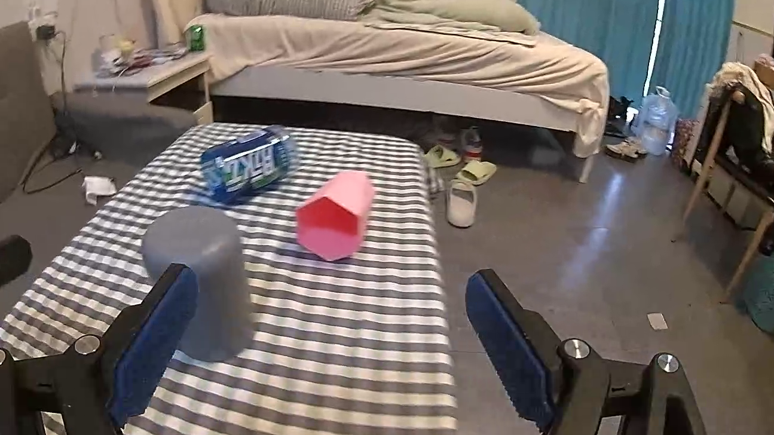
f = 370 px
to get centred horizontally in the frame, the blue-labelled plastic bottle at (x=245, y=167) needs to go right.
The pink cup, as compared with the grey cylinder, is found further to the right in the image.
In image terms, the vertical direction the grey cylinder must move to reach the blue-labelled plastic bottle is up.
